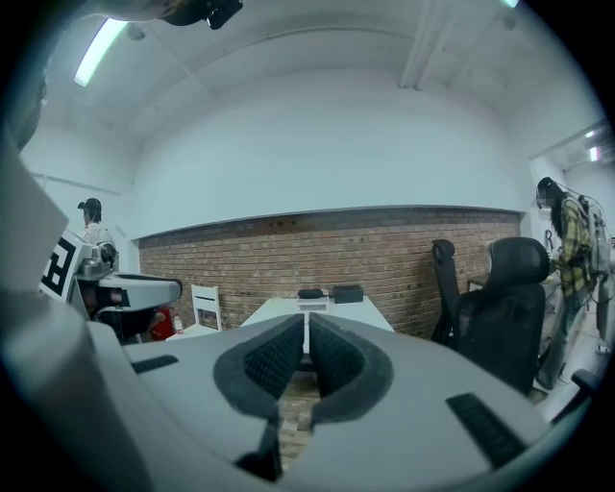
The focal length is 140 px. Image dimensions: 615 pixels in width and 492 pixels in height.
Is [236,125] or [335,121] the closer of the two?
[335,121]

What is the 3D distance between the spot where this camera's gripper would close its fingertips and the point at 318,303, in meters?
0.769

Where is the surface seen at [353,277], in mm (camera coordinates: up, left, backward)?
(-249, -352, -1067)

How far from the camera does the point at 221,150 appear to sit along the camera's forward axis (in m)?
1.052

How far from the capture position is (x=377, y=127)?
2.960ft

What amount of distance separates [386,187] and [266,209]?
868mm

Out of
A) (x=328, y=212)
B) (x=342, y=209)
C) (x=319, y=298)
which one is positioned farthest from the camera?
(x=328, y=212)

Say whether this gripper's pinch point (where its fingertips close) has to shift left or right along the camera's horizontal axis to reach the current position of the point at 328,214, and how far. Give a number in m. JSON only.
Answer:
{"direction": "right", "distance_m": 0.169}

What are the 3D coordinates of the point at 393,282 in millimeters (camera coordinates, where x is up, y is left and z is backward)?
(-301, -680, -1025)

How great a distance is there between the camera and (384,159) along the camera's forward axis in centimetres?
90.3

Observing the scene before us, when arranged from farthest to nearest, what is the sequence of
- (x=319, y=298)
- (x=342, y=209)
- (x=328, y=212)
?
(x=328, y=212), (x=342, y=209), (x=319, y=298)

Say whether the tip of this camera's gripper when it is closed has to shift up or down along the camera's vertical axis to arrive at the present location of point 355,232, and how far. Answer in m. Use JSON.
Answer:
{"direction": "up", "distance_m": 0.150}

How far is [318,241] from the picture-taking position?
110.4 cm

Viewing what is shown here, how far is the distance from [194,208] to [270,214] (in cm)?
76.1

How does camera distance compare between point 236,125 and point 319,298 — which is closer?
point 319,298

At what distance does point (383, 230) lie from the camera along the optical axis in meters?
1.041

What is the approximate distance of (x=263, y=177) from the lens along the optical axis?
100.8 centimetres

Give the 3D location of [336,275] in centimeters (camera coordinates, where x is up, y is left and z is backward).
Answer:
(-23.4, -22.7, -108.3)

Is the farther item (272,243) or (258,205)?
(272,243)

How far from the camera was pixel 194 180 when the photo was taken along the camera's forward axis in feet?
3.577

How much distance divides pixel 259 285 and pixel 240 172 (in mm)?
942

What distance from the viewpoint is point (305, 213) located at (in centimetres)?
111.8

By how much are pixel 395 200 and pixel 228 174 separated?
1.305 metres

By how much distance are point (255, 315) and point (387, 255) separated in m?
1.040

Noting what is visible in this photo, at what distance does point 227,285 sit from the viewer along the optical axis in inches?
47.31

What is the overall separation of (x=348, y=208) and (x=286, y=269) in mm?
654

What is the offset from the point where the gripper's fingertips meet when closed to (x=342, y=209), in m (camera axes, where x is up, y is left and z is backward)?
(0.296, -0.254, -0.875)
